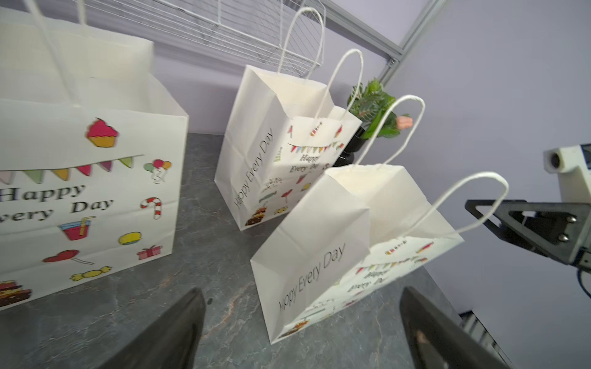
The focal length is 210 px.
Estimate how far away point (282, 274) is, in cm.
36.3
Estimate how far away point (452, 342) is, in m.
0.065
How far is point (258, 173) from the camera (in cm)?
36.9
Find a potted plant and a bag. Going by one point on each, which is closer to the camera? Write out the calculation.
Potted plant: at (372, 103), depth ≈ 60.7 cm
Bag: at (93, 136), depth ≈ 17.2 cm
Depths: 17.2 < 60.7
Closer: bag
